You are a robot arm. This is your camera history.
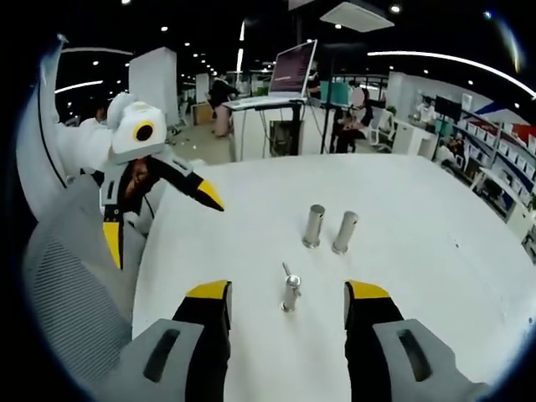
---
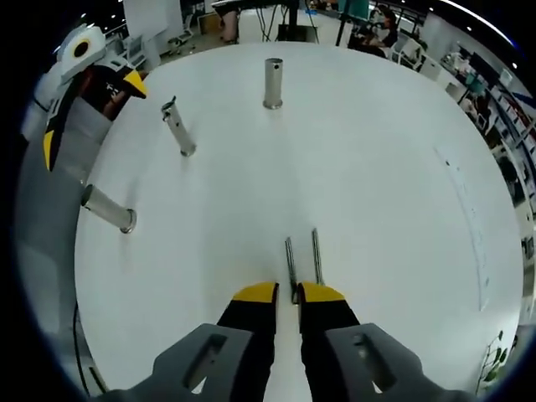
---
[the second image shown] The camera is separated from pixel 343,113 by 202 millimetres.
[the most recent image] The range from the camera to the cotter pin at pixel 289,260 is 127 millimetres.
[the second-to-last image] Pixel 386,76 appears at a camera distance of 3483 millimetres.
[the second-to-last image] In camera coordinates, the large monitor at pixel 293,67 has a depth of 554 millimetres.
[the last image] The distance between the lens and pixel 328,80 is 243 millimetres.
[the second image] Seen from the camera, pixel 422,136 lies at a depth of 202 millimetres.
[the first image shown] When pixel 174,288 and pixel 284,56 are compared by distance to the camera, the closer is pixel 174,288.
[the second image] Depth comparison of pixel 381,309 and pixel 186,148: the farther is pixel 186,148.
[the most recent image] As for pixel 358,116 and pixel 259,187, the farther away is pixel 358,116.
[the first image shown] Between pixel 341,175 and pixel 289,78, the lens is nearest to pixel 341,175.
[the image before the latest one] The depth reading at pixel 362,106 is 1786 millimetres.
